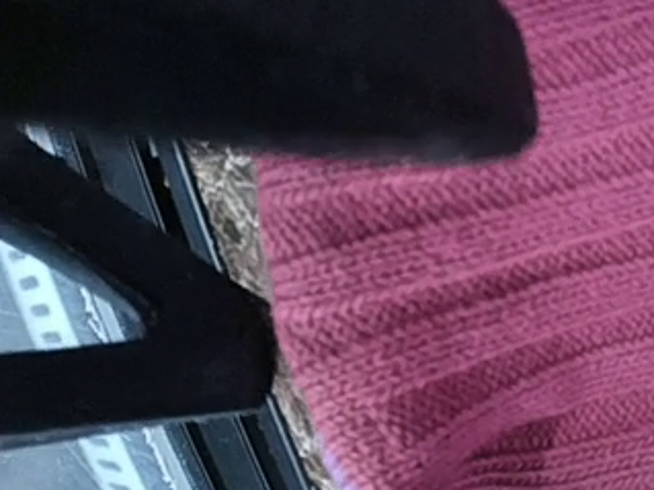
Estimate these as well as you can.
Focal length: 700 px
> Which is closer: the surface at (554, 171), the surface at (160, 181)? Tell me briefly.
I'd say the surface at (554, 171).
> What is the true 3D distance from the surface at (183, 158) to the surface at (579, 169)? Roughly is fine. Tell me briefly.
Somewhere around 0.12 meters.
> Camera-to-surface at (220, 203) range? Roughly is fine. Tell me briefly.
Somewhere near 0.17 meters.
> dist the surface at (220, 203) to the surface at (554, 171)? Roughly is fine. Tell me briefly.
Straight line: 0.11 meters.
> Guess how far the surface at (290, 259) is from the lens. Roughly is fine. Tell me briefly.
I'd estimate 0.07 meters.
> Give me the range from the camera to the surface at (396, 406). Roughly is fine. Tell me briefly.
Estimated at 0.07 meters.
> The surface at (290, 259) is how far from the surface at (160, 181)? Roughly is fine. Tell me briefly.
That's roughly 0.12 meters.
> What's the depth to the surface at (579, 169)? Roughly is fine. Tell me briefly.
It's 0.07 meters away.
